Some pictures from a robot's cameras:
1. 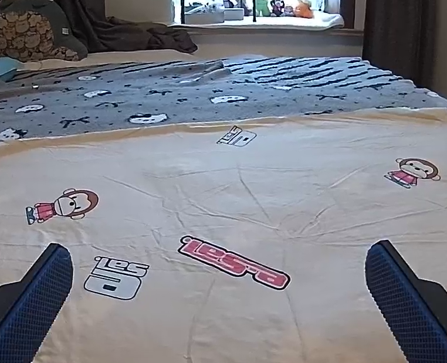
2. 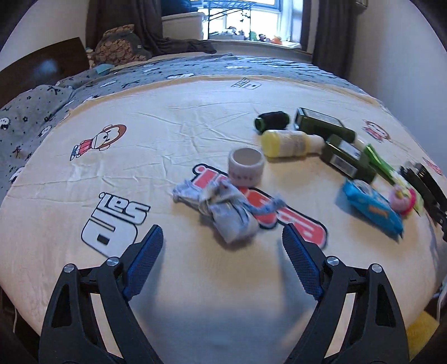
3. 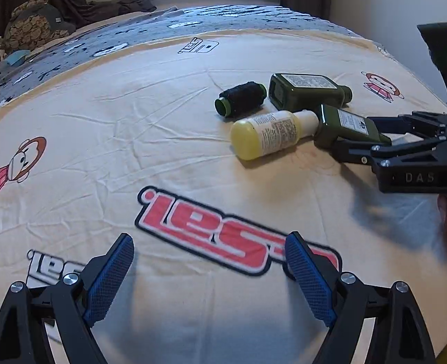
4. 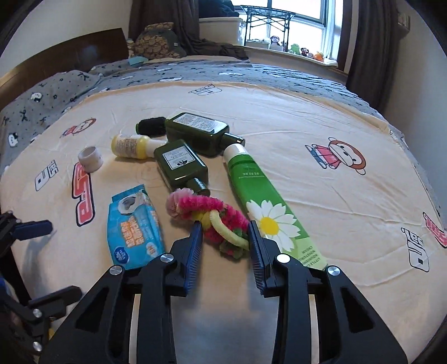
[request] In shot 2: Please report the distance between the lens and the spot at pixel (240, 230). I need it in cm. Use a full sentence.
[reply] The camera is separated from the spot at pixel (240, 230) by 10.8 cm.
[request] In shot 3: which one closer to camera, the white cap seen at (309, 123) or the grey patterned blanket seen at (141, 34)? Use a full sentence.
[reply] Of the white cap seen at (309, 123) and the grey patterned blanket seen at (141, 34), nearest the camera position is the white cap.
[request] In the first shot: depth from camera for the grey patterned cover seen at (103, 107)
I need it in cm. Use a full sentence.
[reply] The distance between the lens and the grey patterned cover seen at (103, 107) is 91.2 cm.
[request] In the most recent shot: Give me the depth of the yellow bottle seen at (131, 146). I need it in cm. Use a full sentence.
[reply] The depth at the yellow bottle seen at (131, 146) is 19.1 cm.
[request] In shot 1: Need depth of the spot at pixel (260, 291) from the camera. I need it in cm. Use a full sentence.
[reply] From the lens, the spot at pixel (260, 291) is about 37.5 cm away.
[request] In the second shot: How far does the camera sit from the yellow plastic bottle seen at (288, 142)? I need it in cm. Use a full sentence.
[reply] The yellow plastic bottle seen at (288, 142) sits 17.4 cm from the camera.
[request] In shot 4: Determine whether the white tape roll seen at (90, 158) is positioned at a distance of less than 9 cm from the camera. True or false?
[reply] False
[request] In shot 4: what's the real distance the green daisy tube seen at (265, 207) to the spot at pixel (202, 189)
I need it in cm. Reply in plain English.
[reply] Straight-line distance, the green daisy tube seen at (265, 207) to the spot at pixel (202, 189): 5.6 cm.
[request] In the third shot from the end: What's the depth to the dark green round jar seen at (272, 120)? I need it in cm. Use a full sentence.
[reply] The dark green round jar seen at (272, 120) is at a depth of 21.7 cm.
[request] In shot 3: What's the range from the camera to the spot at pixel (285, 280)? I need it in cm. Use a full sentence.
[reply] The z-distance from the camera to the spot at pixel (285, 280) is 11.1 cm.
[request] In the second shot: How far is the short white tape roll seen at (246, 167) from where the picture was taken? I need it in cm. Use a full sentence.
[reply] The camera sees the short white tape roll seen at (246, 167) at a depth of 14.5 cm.
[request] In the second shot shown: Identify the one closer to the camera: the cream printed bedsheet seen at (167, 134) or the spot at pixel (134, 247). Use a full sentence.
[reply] From the camera's viewpoint, the closer of the cream printed bedsheet seen at (167, 134) and the spot at pixel (134, 247) is the spot at pixel (134, 247).
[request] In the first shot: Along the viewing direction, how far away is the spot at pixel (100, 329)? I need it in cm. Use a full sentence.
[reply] The spot at pixel (100, 329) sits 32.7 cm from the camera.
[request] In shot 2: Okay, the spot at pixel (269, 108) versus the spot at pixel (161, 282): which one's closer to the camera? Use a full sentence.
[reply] Of the spot at pixel (269, 108) and the spot at pixel (161, 282), the shallower in depth is the spot at pixel (161, 282).
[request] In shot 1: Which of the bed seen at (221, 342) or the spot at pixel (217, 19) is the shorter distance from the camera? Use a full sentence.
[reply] Weighing the bed seen at (221, 342) against the spot at pixel (217, 19) for camera distance, the nearer is the bed seen at (221, 342).
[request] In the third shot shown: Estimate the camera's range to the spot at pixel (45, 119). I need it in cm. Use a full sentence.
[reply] The z-distance from the camera to the spot at pixel (45, 119) is 23.3 cm.
